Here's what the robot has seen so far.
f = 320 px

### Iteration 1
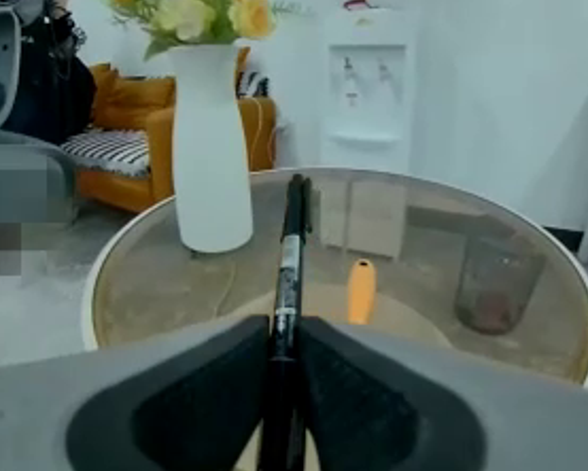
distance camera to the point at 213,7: 249mm
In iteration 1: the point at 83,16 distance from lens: 1733mm
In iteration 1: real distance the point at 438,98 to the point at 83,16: 2477mm

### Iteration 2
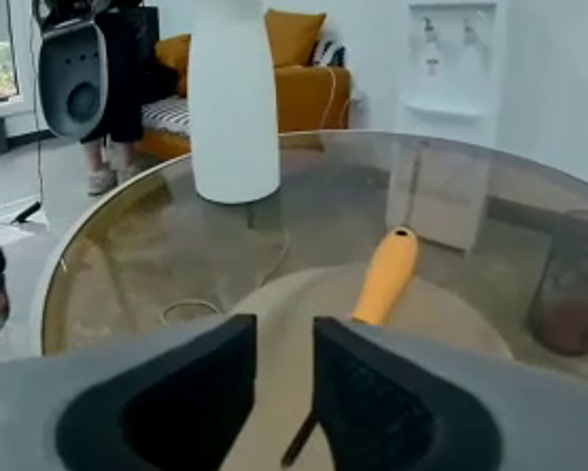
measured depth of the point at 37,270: 909mm
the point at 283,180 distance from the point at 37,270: 1015mm
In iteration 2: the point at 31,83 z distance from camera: 2194mm

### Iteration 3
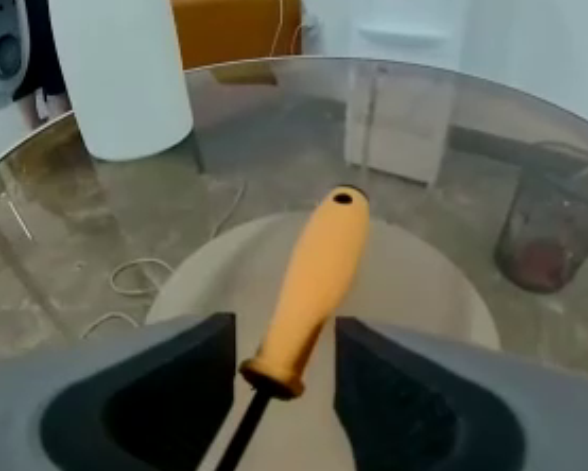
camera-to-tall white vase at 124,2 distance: 152mm
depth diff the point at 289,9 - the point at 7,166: 783mm
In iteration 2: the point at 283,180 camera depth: 361mm
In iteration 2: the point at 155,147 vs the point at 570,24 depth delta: 619mm
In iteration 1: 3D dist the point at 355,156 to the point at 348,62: 312mm
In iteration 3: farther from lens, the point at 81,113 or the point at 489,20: the point at 489,20
